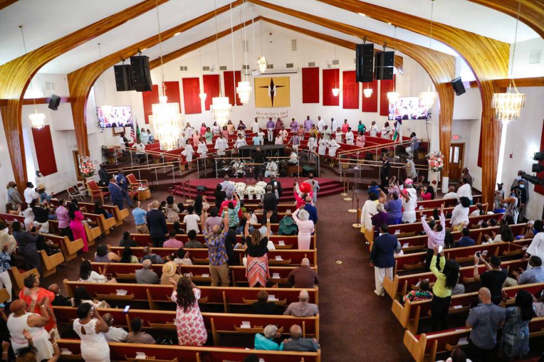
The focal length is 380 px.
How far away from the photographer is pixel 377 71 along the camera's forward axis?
1191cm

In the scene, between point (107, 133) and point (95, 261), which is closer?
point (95, 261)

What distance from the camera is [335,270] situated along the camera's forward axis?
335 inches

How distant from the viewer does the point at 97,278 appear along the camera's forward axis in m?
6.84

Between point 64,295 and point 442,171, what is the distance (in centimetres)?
1317

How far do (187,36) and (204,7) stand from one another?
4014 millimetres

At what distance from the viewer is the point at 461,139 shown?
15.6 m

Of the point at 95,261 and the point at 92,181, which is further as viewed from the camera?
the point at 92,181

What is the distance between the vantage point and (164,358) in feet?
16.3

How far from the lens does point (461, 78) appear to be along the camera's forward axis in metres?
13.0

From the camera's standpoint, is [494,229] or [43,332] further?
[494,229]

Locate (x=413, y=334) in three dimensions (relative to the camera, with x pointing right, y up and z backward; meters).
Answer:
(2.23, -2.42, -5.94)

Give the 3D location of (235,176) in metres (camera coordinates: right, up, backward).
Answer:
(-1.60, 0.22, -16.30)

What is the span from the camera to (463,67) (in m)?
13.4

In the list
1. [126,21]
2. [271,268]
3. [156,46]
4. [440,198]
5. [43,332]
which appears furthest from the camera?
[156,46]

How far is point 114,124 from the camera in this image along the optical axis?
648 inches

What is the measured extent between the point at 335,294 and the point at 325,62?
17377 millimetres

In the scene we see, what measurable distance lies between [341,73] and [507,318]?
18494 millimetres

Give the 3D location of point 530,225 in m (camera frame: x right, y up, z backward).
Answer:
(5.49, -0.95, -8.01)

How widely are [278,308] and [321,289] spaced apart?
1.46 m

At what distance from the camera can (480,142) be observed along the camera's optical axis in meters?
14.6

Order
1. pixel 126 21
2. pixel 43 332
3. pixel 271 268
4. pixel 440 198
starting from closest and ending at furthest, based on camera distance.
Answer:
1. pixel 43 332
2. pixel 271 268
3. pixel 126 21
4. pixel 440 198

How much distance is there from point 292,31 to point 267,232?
17.0m
